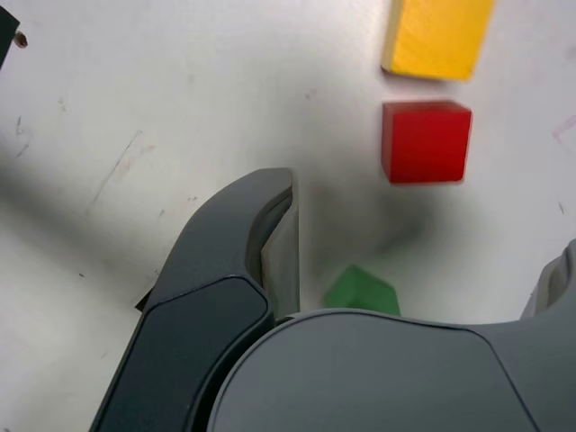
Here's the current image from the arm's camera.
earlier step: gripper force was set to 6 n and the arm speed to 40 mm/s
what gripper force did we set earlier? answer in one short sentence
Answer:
the gripper force was set to 6 n.
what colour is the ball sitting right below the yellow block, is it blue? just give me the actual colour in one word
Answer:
red
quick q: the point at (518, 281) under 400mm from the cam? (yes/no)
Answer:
yes
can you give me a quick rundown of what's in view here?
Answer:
a grey gripper is reaching over a pale, scuffed surface with a few coloured blocks on it. there's a yellow block at the top edge, a red one just below it, and a green one partly hidden by the gripper.
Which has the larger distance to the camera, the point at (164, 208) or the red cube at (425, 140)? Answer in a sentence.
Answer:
Of the point at (164, 208) and the red cube at (425, 140), the one with the larger depth is the point at (164, 208).
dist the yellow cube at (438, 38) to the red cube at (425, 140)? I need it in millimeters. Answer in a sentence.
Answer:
The direct distance between the yellow cube at (438, 38) and the red cube at (425, 140) works out to 50mm.
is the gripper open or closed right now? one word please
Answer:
open
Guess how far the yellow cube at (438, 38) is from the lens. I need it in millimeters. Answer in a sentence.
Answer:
The range from the camera to the yellow cube at (438, 38) is 169mm.
